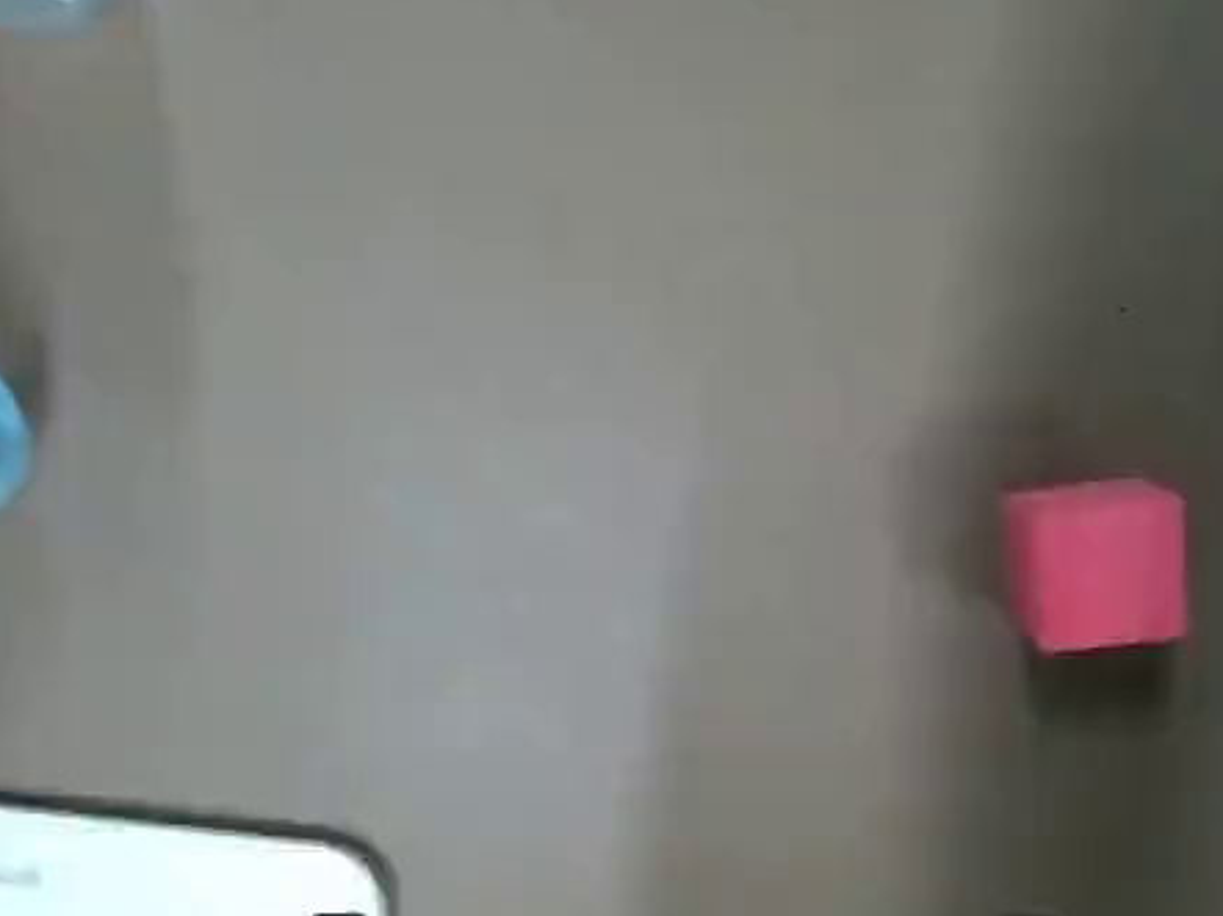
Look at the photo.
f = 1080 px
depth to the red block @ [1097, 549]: 17.1 in
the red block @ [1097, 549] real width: 2.8 in
